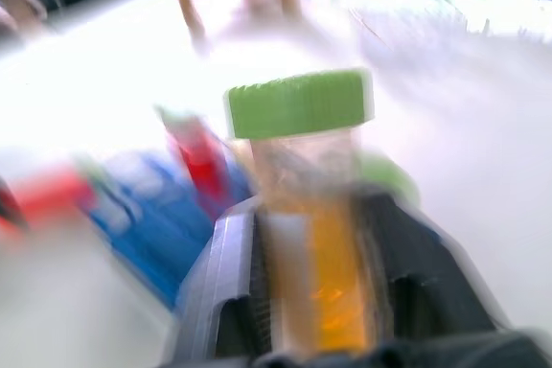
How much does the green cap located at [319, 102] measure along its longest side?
Approx. 2.8cm

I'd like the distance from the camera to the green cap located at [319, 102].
Approx. 7.6cm

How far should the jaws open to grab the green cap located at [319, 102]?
Approx. 1.1cm

